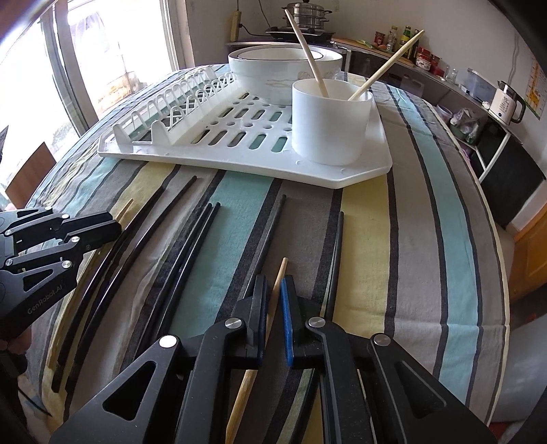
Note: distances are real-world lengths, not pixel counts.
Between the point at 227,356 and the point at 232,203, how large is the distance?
121 mm

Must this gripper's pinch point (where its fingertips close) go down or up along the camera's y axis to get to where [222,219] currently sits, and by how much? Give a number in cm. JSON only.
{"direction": "up", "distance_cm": 4.4}

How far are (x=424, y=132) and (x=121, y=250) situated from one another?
41.4cm

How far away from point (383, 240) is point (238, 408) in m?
0.15

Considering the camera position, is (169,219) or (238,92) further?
(238,92)

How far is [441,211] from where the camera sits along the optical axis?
159 mm

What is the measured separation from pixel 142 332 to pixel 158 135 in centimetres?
19.3

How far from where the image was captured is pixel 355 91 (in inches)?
5.88

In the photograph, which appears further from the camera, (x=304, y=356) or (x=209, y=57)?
(x=209, y=57)

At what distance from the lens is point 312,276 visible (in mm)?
131

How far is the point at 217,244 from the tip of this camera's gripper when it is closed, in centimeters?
4.9

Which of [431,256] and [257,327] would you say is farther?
[431,256]

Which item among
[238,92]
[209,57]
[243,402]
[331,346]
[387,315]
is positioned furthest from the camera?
[209,57]

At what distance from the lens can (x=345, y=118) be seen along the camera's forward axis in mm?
131

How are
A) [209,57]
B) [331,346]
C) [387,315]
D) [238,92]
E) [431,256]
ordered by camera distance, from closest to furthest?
[331,346], [387,315], [431,256], [238,92], [209,57]

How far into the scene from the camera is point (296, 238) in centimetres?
14.6

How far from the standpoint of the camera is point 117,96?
226.2cm

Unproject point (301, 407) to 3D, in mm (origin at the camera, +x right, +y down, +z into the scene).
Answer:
(17, 101, 86)

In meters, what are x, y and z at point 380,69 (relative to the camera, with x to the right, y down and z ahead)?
(0.094, -0.138, 0.123)

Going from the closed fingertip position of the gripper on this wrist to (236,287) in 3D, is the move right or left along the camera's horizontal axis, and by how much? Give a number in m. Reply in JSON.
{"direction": "left", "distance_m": 0.023}

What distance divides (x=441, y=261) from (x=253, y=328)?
15.8cm

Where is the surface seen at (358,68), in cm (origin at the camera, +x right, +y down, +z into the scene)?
(55.0, -101.9, 96.2)

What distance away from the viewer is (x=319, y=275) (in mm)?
131

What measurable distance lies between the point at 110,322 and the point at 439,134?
0.49 meters

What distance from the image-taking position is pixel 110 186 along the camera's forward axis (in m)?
0.18

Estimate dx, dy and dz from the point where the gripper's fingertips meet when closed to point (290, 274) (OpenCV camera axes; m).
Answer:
(0.011, -0.008, 0.003)

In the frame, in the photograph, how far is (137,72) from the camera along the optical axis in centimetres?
204.4
